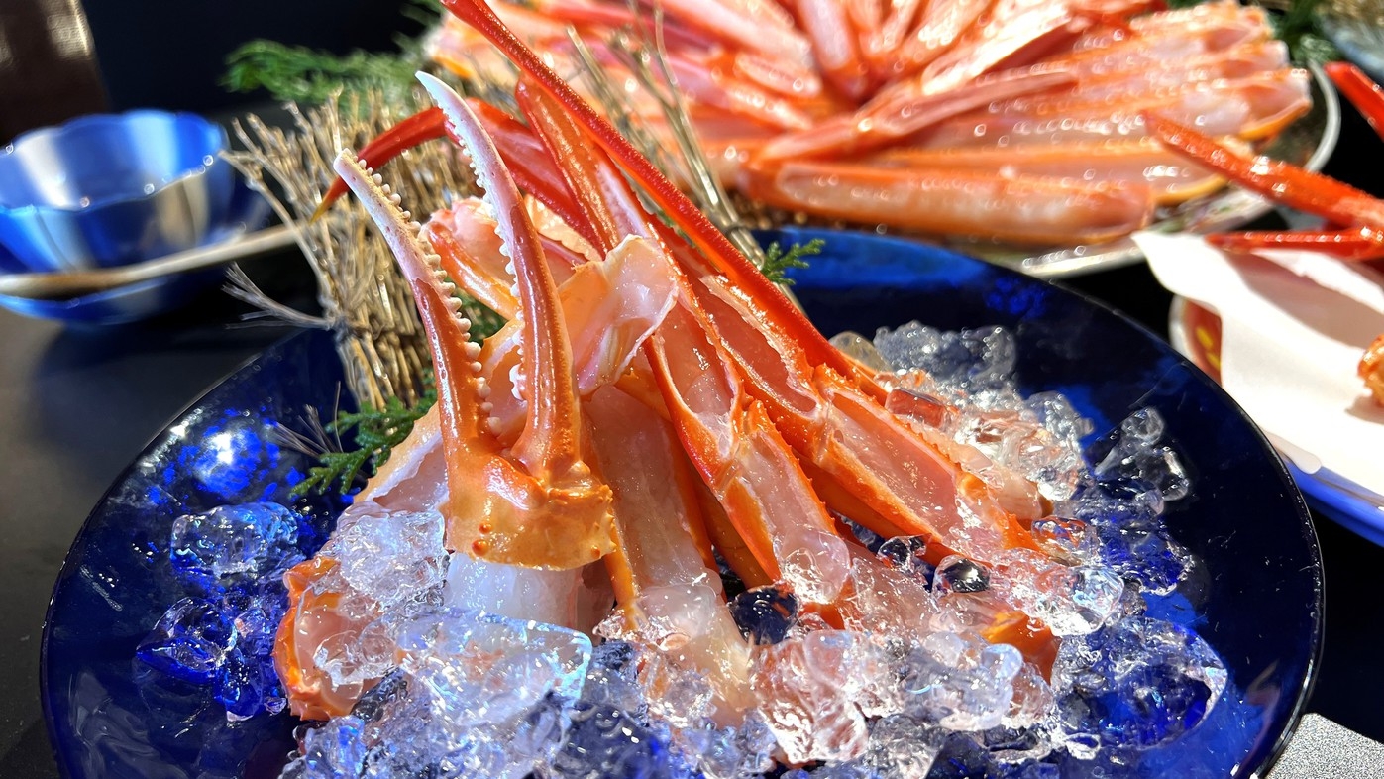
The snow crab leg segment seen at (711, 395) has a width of 0.7 in.
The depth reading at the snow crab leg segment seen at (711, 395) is 12.8 in.
